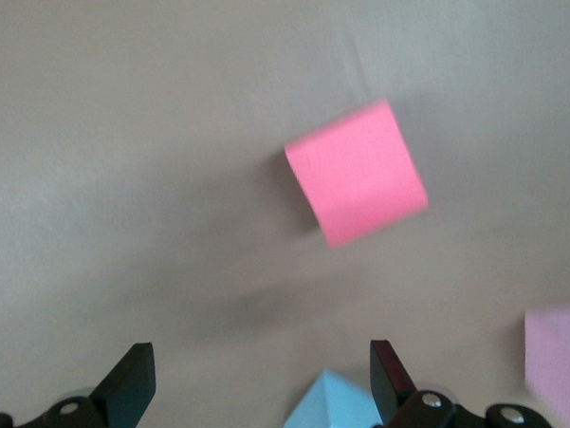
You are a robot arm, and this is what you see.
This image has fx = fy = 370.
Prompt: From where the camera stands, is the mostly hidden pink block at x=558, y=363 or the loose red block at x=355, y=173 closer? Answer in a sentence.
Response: Looking at the mostly hidden pink block at x=558, y=363 and the loose red block at x=355, y=173, what sits nearer the lens is the loose red block.

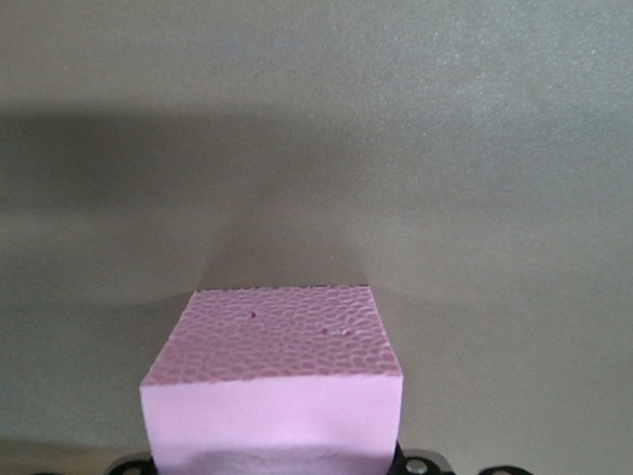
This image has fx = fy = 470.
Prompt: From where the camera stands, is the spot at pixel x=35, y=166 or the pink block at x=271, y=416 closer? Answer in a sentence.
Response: Looking at the spot at pixel x=35, y=166 and the pink block at x=271, y=416, what sits nearer the lens is the pink block at x=271, y=416.

